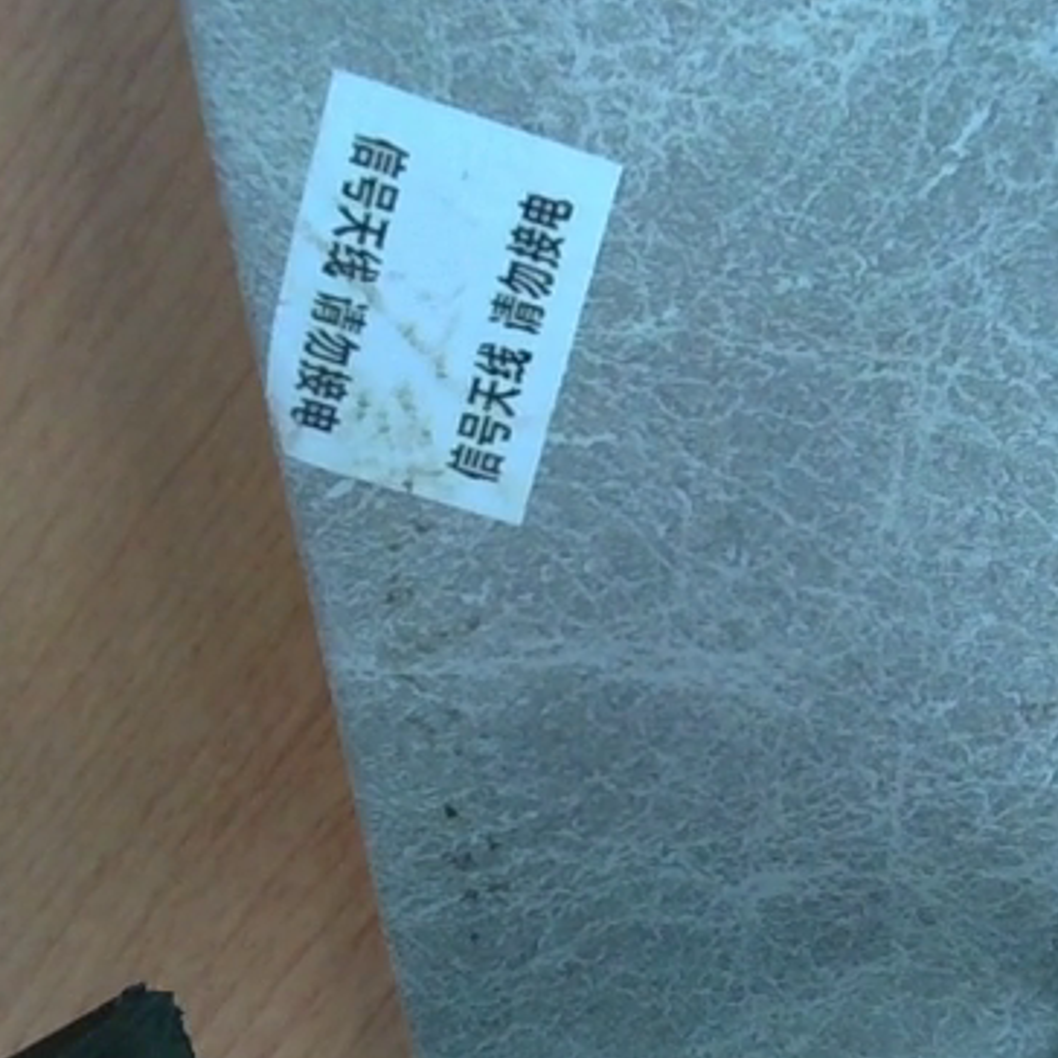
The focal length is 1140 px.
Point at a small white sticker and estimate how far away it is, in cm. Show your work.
Pixel: (451, 228)
Edges: (375, 481), (478, 117)
Size in the image = sqrt((478 - 375)**2 + (481 - 117)**2) = 378 px
True size ~ 2.6 cm
Distance from the camera = focal length * true size / size in the image = 1140 * 2.6 / 378 = 7.8 cm
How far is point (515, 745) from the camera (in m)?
0.085
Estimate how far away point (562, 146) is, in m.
0.077
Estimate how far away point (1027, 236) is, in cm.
8.1
